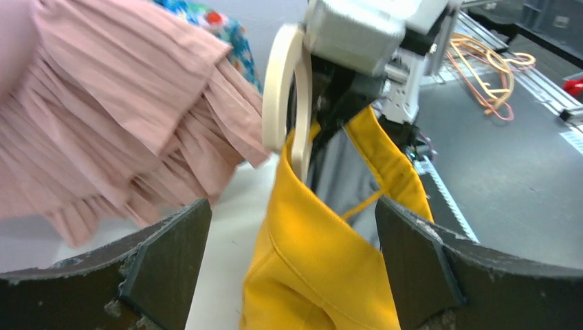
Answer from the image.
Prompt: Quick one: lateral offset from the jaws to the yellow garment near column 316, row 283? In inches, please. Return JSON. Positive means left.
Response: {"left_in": -0.5}

